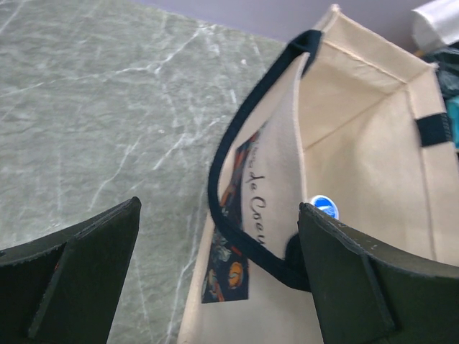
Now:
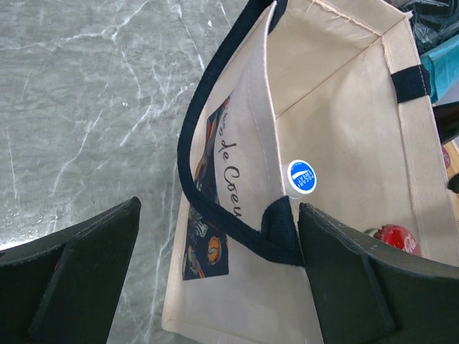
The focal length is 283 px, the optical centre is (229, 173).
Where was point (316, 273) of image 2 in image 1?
on the gripper
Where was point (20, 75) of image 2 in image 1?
[75, 101]
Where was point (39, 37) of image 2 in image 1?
[95, 70]
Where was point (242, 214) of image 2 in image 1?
[266, 242]
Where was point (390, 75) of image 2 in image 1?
[414, 120]
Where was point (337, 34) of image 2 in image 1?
[363, 79]
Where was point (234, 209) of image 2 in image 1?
[258, 237]
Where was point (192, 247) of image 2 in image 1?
[214, 270]
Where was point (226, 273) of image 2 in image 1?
[246, 298]
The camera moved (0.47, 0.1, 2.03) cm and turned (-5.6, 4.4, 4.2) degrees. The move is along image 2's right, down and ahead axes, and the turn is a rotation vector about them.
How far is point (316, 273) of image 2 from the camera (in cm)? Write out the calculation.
Same point in image 1: it moves with the camera, so can't triangulate
Depth ≈ 11.6 cm
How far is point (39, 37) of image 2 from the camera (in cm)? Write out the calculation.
Same point in image 1: (95, 70)
Lens distortion: small
Without the rotation = (95, 70) rotated by (5.6, -4.4, -4.2) degrees = (52, 44)
Shift in x = 52 - 39 = 13 px
Pixels from centre = 52 - 229 = -177 px
Depth = (focal length · move right - pixels from centre · move ahead) / shift = (283 · 0.47 - (-177) · 2.03) / 13 = (133.01 - (-359.31)) / 13 = 492.32 / 13 = 37.9 cm
